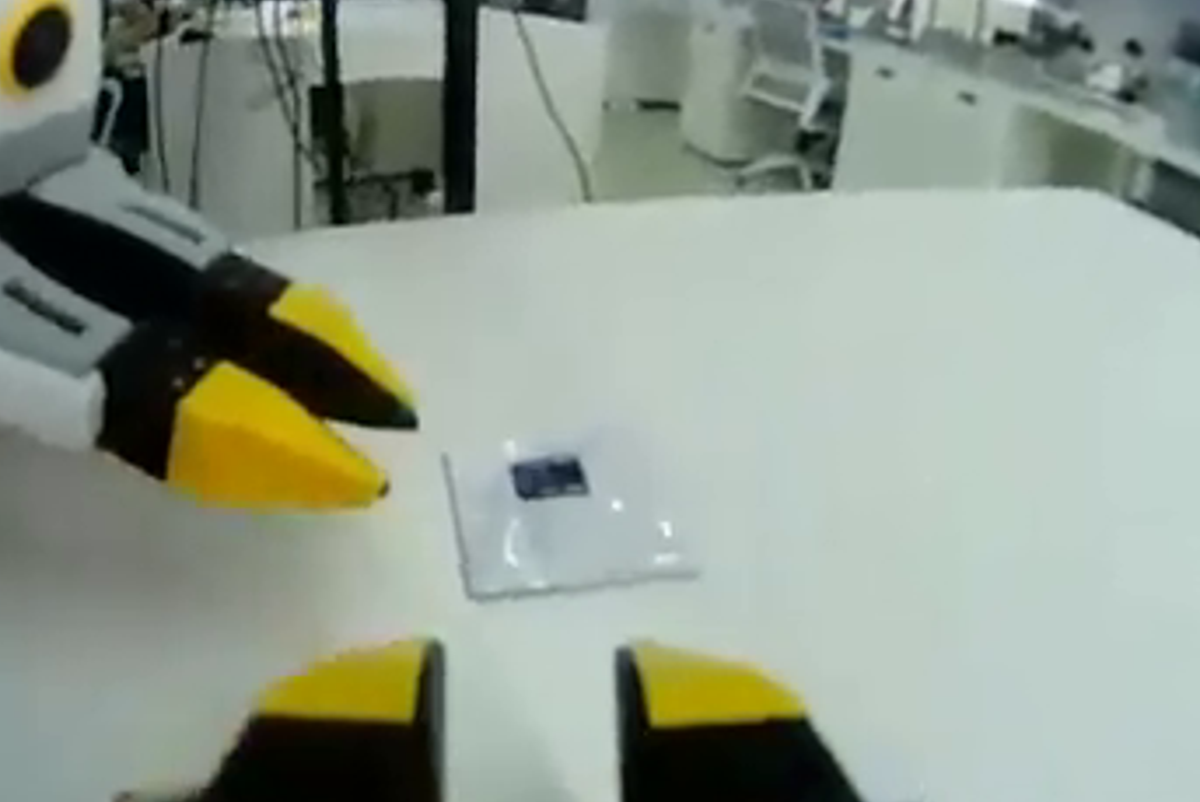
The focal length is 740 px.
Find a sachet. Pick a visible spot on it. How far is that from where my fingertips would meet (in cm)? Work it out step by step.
Where the fingertips would meet: at (590, 635), depth ~ 12.8 cm
Sachet: at (565, 509), depth ~ 21.0 cm
Forward = object depth - fingertip depth = 21.0 - 12.8 = 8.2 cm
Right of the fingertips ~ -0.1 cm
Down from the fingertips ~ -0.4 cm
Distance = sqrt(forward**2 + right**2 + down**2) = sqrt(8.2**2 + (-0.1)**2 + (-0.4)**2) = 8.2 cm
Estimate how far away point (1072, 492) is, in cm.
21.6
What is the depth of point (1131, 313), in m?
0.375
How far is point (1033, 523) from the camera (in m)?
0.203
